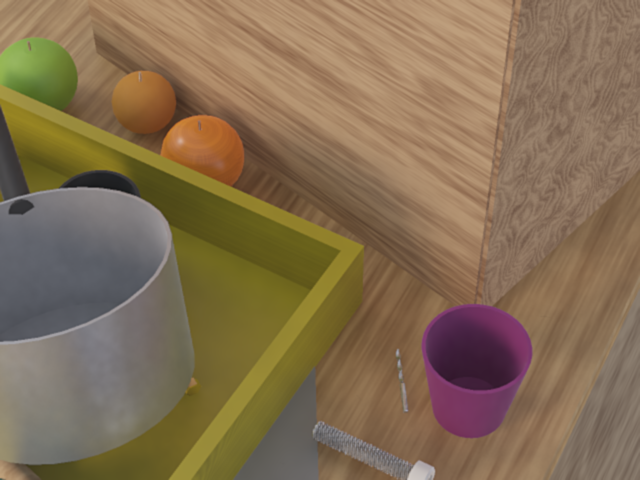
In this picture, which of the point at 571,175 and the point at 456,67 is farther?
the point at 571,175

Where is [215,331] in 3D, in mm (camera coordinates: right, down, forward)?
(-89, 78, 1195)

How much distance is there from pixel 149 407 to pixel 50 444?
76 millimetres

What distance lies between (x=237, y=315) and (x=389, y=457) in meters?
0.198

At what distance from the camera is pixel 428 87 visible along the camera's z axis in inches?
41.75

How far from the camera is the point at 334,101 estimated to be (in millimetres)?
1164

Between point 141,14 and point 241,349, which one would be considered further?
point 141,14

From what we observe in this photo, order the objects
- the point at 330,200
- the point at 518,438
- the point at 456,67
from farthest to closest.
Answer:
the point at 330,200 > the point at 518,438 > the point at 456,67

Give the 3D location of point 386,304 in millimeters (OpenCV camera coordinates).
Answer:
(57, 56, 1217)

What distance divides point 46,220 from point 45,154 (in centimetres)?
17.7

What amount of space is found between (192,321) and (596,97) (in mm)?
386

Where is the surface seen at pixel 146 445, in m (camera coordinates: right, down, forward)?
(-0.138, 0.164, 1.123)

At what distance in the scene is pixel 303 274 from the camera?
1213mm

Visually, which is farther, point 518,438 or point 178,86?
point 178,86

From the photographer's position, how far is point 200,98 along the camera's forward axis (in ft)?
4.349

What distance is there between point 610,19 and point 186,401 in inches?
17.82

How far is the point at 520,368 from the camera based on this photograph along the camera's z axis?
1101 mm

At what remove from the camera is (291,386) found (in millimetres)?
1139

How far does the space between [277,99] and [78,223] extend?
21.0 cm

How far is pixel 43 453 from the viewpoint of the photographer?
3.363ft

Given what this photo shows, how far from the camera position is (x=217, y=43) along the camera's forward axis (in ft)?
4.083

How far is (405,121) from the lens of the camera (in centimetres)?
110.8

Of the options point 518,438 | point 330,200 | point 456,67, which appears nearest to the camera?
point 456,67
